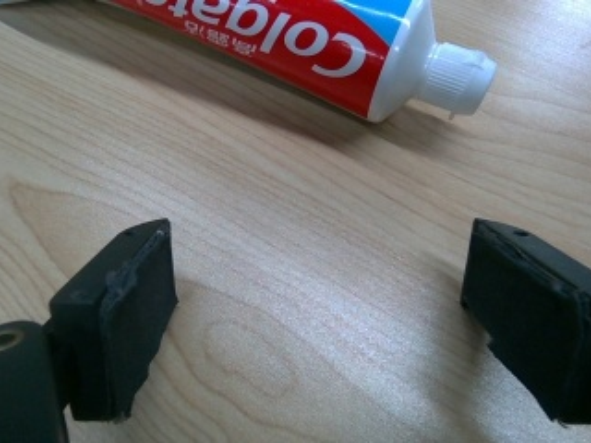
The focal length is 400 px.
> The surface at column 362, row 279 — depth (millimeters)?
109 millimeters
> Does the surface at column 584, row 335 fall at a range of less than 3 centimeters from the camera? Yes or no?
no
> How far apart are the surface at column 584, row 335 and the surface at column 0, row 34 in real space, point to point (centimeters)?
20.8 centimeters
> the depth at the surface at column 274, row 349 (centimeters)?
9.9 centimeters
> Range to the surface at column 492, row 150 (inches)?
5.1 inches
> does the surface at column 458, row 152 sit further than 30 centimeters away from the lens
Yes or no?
no
